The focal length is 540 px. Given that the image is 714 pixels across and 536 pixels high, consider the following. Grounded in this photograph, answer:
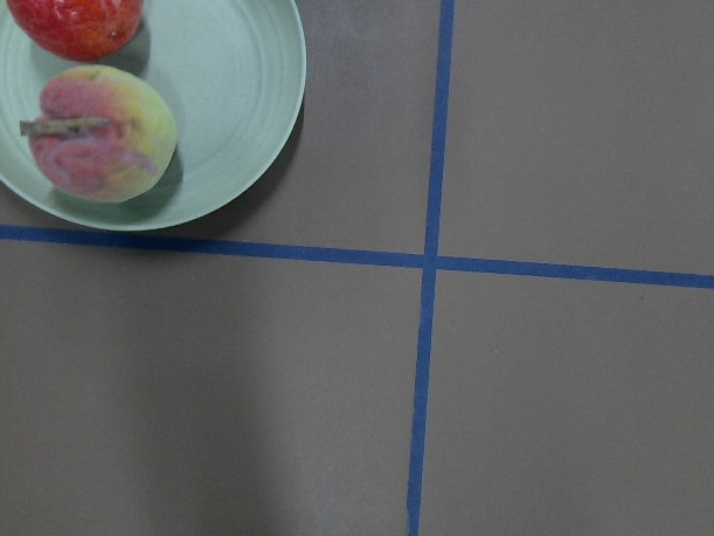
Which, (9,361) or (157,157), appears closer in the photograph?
(157,157)

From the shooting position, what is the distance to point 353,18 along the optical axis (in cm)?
39.3

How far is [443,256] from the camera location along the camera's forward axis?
40.0 centimetres

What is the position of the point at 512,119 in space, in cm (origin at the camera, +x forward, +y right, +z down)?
(40.3, 11.7, -11.1)

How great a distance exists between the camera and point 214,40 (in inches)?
14.77

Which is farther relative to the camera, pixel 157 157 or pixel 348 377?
pixel 348 377

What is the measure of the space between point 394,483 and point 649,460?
0.199 m

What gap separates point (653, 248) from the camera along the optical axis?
16.32 inches

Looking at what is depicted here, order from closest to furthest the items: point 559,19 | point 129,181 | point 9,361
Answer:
1. point 129,181
2. point 9,361
3. point 559,19

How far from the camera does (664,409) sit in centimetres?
41.7

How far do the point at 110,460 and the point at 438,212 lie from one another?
0.963 feet

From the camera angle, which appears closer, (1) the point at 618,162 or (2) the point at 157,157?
(2) the point at 157,157

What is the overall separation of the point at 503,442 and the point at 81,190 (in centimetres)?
33.5

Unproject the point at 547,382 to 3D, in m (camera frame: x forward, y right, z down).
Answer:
(0.408, 0.144, 0.086)

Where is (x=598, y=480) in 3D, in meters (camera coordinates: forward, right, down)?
(0.413, 0.185, 0.162)

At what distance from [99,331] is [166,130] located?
15.2 cm

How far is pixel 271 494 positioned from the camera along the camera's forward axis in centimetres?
39.1

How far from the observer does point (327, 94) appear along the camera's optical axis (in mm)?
391

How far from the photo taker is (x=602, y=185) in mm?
410

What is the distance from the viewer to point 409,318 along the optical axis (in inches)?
15.68

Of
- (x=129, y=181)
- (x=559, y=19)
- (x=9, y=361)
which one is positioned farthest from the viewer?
(x=559, y=19)

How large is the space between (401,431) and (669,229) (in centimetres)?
25.8

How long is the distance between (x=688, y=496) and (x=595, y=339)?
14.6cm
